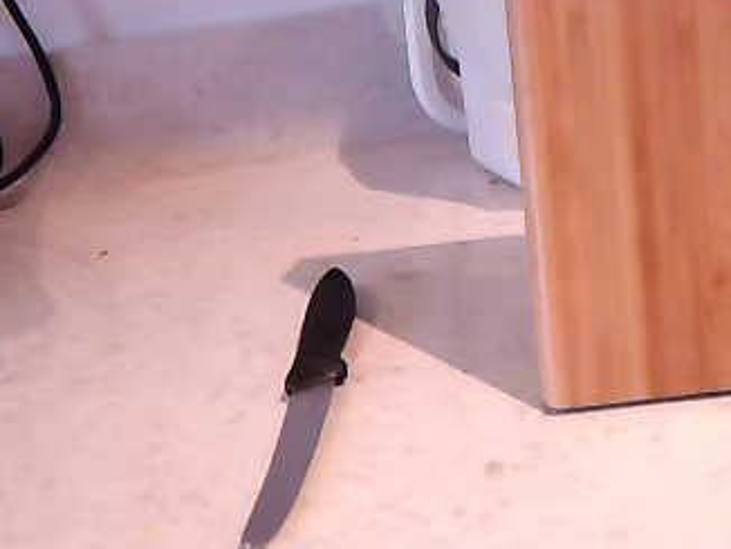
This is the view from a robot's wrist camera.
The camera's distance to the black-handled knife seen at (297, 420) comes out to 39.1 cm.
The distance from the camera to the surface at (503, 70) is 59.4 cm.
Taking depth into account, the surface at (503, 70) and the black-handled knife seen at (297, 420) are 28.6 cm apart.
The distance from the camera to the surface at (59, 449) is 39.3 cm.
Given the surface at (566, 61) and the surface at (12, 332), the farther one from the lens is the surface at (12, 332).
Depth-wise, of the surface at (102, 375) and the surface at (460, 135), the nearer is the surface at (102, 375).
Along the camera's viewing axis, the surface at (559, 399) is 37.3 cm out.
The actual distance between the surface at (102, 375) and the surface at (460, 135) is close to 36.9 cm.
